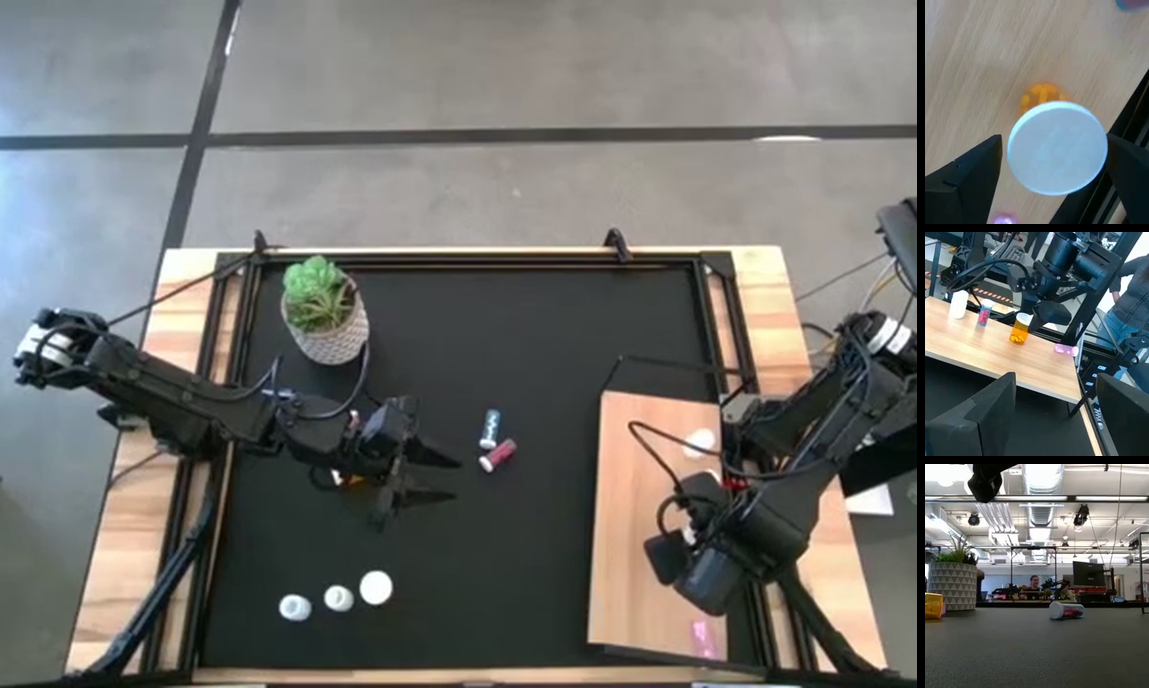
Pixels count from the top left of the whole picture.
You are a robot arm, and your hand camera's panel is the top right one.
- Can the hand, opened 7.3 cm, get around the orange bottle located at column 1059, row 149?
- yes
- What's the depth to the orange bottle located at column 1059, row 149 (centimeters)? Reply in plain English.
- The range from the camera to the orange bottle located at column 1059, row 149 is 8.9 cm.
